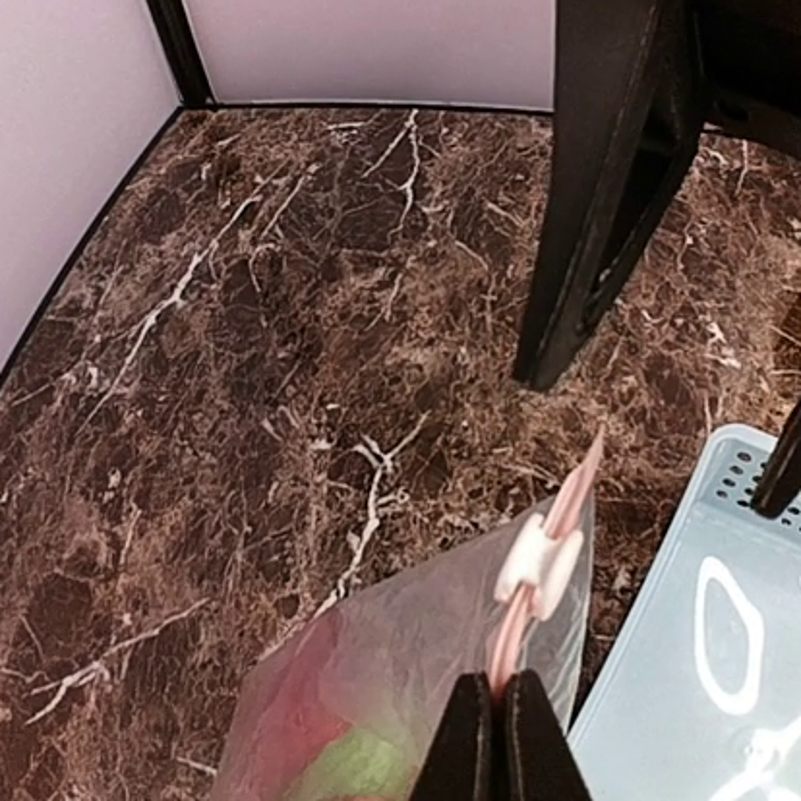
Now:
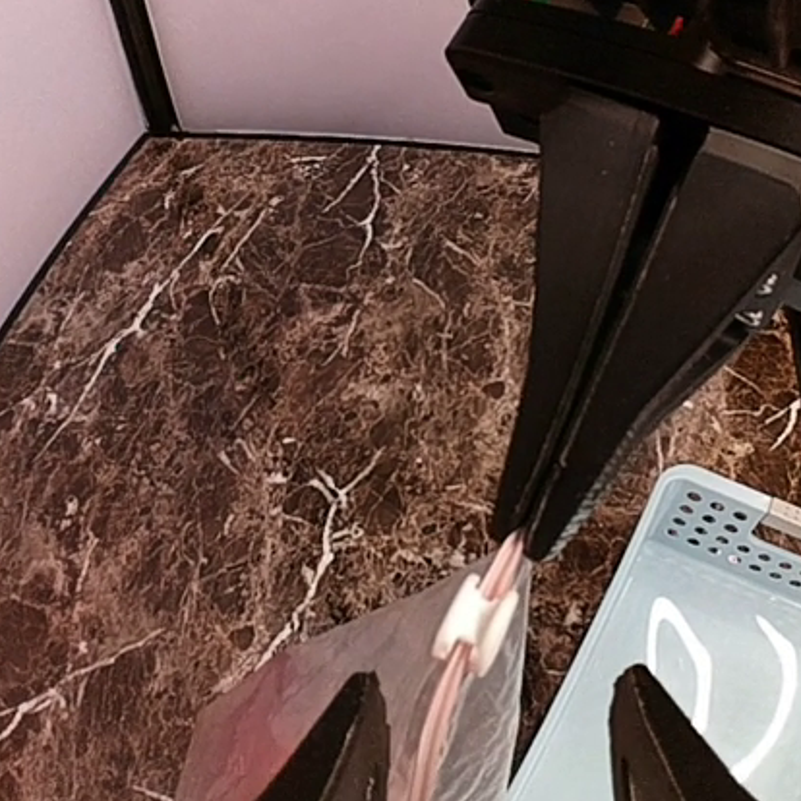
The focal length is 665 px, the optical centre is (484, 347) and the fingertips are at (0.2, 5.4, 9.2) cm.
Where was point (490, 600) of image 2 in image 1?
[554, 539]
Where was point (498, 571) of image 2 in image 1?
[563, 508]
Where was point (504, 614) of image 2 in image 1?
[568, 554]
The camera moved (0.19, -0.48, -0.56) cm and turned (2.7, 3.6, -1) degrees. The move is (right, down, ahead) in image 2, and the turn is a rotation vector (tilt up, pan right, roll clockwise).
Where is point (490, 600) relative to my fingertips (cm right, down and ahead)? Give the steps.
Match in image 1: (554, 539)
Lens distortion: too large to triangulate
Depth ≈ 10.3 cm
Right of the camera ≈ 0.1 cm
Down from the camera ≈ 4.1 cm
Offset = (right, down, depth) − fingertips = (0.1, 4.1, 10.3) − (0.2, 5.4, 9.2) = (-0.1, -1.3, 1.1) cm
Would closing now pinch that exact spot? maybe
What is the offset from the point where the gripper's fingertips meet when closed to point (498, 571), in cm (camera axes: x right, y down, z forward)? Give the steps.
Match in image 1: (563, 508)
Lens distortion: too large to triangulate
Depth ≈ 10.8 cm
Right of the camera ≈ 0.2 cm
Down from the camera ≈ 3.8 cm
Offset = (right, down, depth) − fingertips = (0.2, 3.8, 10.8) − (0.2, 5.4, 9.2) = (0.0, -1.6, 1.6) cm
Would closing now pinch that exact spot? no
